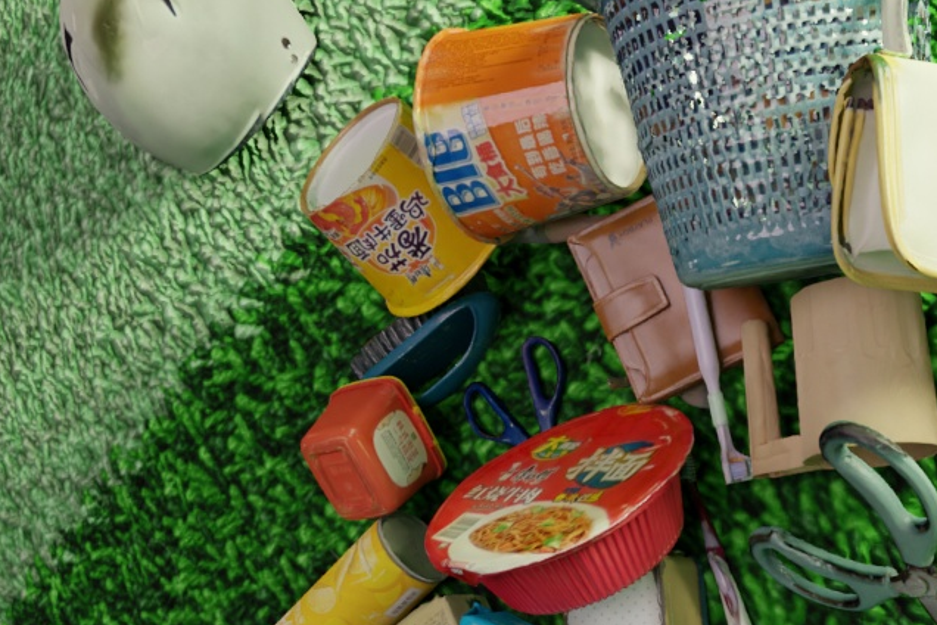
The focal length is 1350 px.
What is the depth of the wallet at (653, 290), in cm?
91.3
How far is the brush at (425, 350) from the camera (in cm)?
104.0
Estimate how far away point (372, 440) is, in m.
0.977
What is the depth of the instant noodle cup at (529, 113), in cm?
91.2
